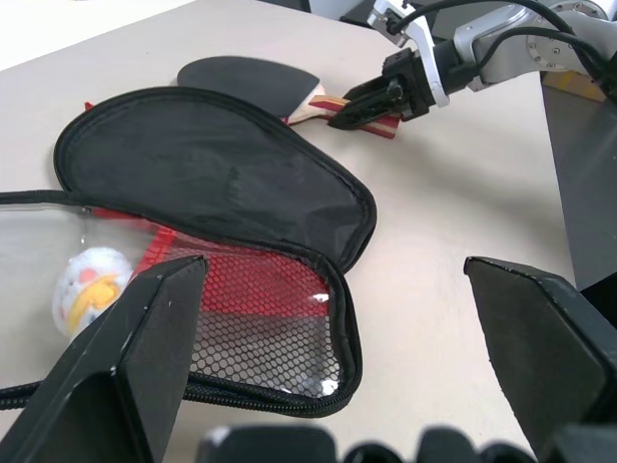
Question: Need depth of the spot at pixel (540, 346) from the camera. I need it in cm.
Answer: 7.2 centimetres.

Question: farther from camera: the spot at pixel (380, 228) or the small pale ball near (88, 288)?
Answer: The spot at pixel (380, 228).

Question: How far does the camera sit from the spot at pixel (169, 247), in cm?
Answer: 24.0 centimetres.

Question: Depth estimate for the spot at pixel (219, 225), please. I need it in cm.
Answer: 27.4 centimetres.

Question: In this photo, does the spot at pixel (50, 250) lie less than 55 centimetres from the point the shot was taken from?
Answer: Yep.

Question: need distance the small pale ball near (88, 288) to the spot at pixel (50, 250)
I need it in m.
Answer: 0.093 metres.

